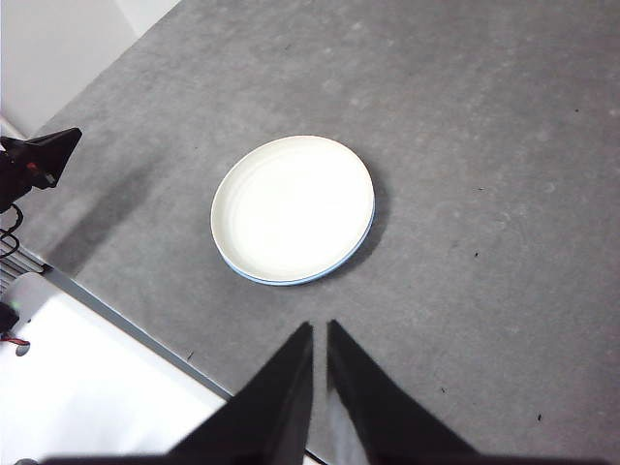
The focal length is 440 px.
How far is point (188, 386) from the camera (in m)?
0.467
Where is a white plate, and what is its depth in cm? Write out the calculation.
Location: (294, 205)
Edge pixels: (213, 237), (371, 184)
Size in the image = sqrt((371 - 213)**2 + (237 - 184)**2) = 167 px
Real size ~ 20.0 cm
Distance from the camera = focal length * real size / size in the image = 440 * 20.0 / 167 = 52.7 cm
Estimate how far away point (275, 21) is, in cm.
79.6
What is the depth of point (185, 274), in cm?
54.5
